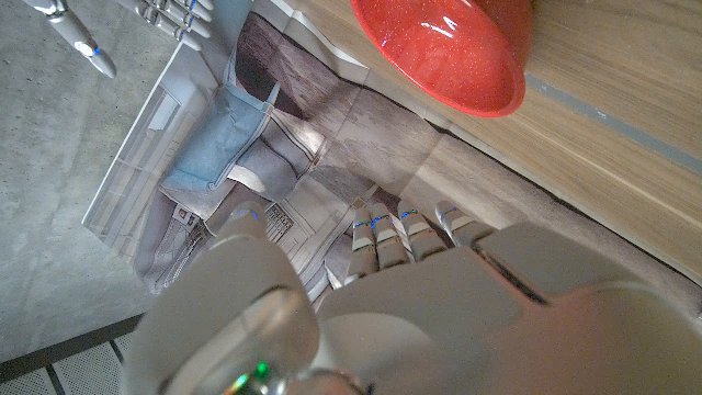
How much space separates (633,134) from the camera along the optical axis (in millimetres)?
211

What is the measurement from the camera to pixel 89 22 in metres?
0.627

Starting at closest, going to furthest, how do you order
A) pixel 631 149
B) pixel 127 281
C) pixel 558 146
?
pixel 631 149 → pixel 558 146 → pixel 127 281

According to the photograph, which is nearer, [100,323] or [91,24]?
[91,24]

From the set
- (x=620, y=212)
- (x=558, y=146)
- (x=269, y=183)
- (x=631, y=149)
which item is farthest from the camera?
(x=269, y=183)

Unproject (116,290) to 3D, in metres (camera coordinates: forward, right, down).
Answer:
(1.161, -1.124, 0.353)

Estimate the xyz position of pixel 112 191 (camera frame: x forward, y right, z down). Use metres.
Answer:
(0.790, -0.779, -0.054)

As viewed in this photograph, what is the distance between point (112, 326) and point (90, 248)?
0.525m

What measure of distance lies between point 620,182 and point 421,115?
1.088 ft

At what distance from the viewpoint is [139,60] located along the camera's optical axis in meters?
0.735

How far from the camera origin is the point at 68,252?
0.919 meters

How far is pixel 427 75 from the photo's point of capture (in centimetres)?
25.8

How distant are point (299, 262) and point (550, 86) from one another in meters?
0.468

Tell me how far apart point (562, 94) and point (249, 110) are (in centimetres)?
61.5

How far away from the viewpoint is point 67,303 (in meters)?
1.034

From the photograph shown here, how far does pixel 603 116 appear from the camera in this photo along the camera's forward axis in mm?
216

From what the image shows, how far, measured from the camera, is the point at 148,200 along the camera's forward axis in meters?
0.808

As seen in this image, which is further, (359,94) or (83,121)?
(83,121)

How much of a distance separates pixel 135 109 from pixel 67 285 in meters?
0.762

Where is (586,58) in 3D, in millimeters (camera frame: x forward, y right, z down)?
(178, 171, -101)

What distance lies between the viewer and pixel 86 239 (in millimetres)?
932

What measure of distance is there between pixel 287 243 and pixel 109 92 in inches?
28.78
